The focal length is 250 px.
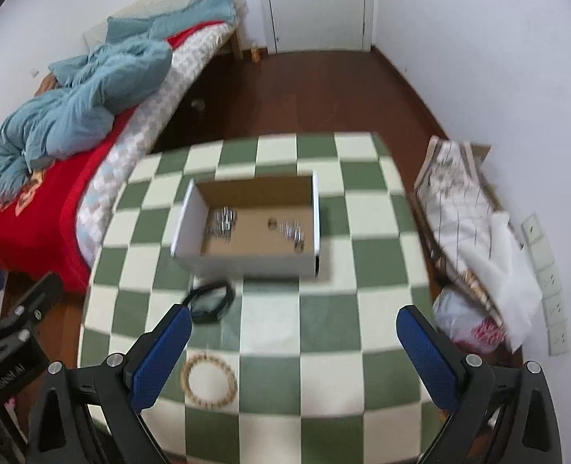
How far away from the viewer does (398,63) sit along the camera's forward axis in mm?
1341

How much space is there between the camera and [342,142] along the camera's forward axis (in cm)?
45.5

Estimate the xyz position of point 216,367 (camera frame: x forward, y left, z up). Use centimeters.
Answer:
(27.5, 8.9, -17.1)

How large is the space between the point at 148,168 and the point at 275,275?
389mm

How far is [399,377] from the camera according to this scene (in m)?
0.244

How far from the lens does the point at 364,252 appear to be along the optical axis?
13.20 inches

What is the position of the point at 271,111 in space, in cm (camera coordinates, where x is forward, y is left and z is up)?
(128.8, 8.5, 68.2)

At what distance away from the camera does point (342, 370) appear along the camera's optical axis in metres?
0.260

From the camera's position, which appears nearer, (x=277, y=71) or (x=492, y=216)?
(x=492, y=216)

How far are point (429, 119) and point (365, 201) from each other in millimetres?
1140

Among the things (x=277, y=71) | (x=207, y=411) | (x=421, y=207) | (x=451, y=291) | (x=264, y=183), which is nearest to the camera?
(x=207, y=411)

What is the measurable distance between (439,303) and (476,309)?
0.477 ft

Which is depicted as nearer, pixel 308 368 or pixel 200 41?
pixel 308 368

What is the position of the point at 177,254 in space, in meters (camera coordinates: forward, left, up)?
(0.284, 0.132, -0.027)

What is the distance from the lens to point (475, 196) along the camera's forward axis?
2.059 ft

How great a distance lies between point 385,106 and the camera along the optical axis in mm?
1252

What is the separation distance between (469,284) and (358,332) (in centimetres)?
44.2

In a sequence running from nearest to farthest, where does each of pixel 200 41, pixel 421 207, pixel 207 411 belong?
1. pixel 207 411
2. pixel 421 207
3. pixel 200 41

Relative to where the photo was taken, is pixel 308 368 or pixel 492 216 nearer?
pixel 308 368

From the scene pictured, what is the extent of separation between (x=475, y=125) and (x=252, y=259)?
103.6cm

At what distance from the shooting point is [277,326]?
0.973ft

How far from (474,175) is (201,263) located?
847mm

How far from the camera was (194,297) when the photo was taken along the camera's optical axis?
12.45 inches
